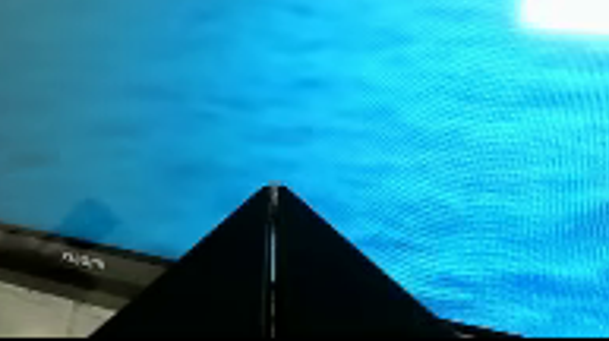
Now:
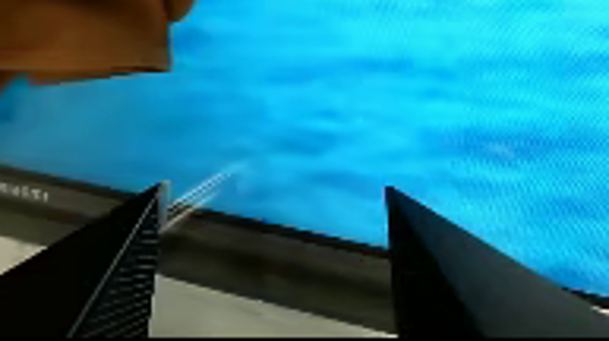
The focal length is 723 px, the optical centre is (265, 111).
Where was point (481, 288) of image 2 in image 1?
on the gripper
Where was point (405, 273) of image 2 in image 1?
on the gripper
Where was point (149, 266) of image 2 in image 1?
on the gripper
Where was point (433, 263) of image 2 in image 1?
on the gripper
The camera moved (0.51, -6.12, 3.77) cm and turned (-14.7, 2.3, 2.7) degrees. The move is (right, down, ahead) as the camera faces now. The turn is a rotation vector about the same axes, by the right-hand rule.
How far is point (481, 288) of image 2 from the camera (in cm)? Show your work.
Same point in image 1: it moves with the camera, so can't triangulate
Estimated depth ≈ 11.5 cm
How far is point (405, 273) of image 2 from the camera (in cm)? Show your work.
Same point in image 1: it moves with the camera, so can't triangulate
Estimated depth ≈ 14.9 cm
